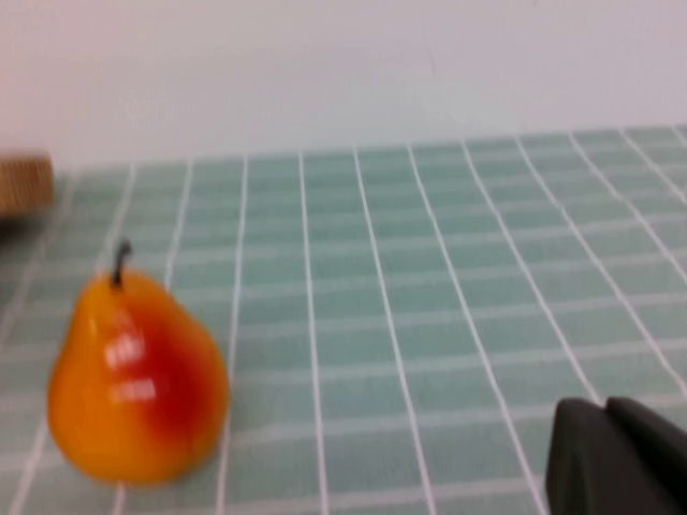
- the surface at (669,130) observed depth: 64.6 centimeters
- which nearer the surface at (551,205) vs the surface at (573,489): the surface at (573,489)
- real distance the surface at (52,147) to the surface at (613,439): 57.7 centimeters
- shallower of the surface at (613,439) and the surface at (52,147): the surface at (613,439)
- camera depth of the surface at (540,304): 42.3 centimeters
- the surface at (508,73) distance to camera: 59.1 centimeters
